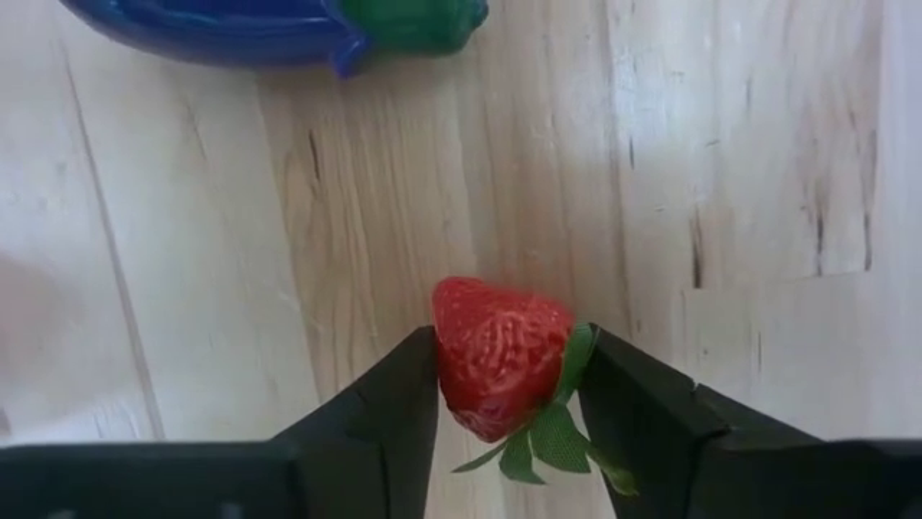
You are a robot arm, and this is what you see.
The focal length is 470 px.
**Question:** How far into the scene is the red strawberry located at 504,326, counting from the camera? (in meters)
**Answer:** 0.084

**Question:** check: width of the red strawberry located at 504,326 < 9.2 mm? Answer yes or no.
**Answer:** no

